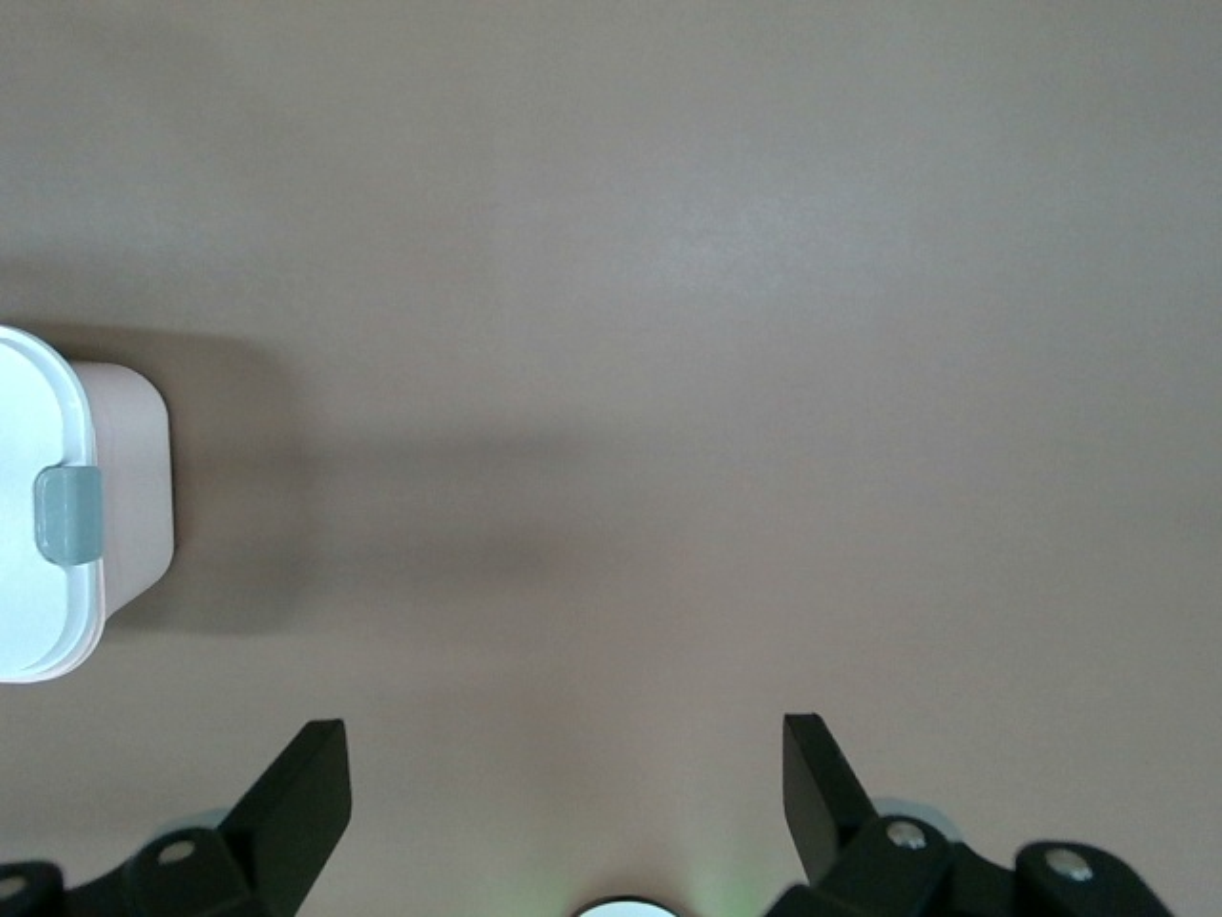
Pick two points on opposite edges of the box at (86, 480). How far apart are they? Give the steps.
Actual size ≈ 20.9 cm
Opposite edges: (86, 363), (86, 658)
Apparent size = 658 - 363 = 295 px
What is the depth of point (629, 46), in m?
0.569
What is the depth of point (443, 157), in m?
0.585
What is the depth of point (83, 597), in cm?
49.5
